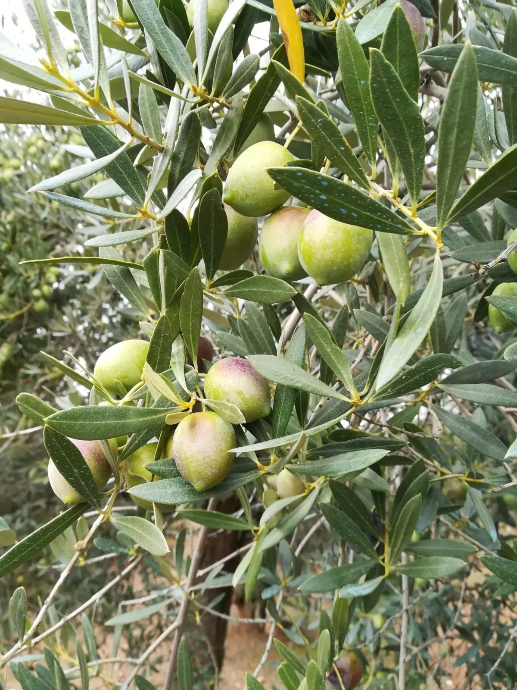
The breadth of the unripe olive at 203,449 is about 2.2 cm.
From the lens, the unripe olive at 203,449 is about 20.4 cm away.
